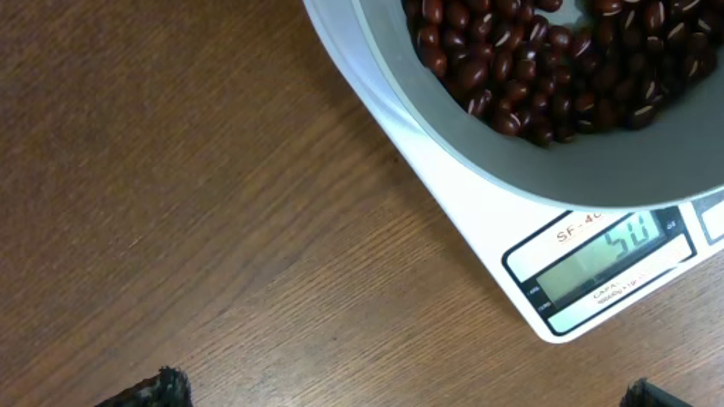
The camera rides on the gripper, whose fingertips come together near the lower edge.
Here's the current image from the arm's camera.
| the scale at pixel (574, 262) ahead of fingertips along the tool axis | 9.0 cm |
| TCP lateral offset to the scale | right 6.5 cm |
